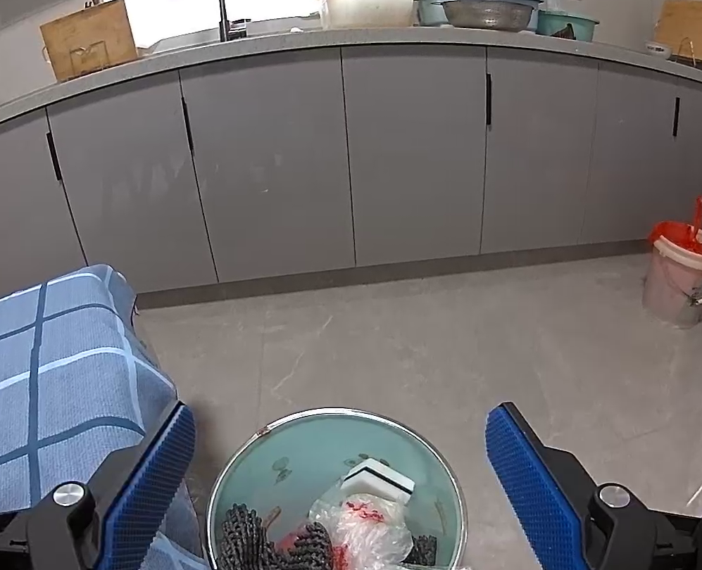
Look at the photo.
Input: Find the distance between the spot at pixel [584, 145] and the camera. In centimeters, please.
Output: Somewhere near 119.2 cm.
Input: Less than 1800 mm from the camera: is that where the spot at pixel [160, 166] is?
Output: Yep.
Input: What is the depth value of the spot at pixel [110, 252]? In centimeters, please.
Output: Looks like 118.3 cm.
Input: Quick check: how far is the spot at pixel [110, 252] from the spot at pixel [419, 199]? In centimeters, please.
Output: Roughly 94.2 cm.
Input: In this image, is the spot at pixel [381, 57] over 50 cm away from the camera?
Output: Yep.
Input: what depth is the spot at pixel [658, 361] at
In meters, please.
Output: Maybe 0.959 m.
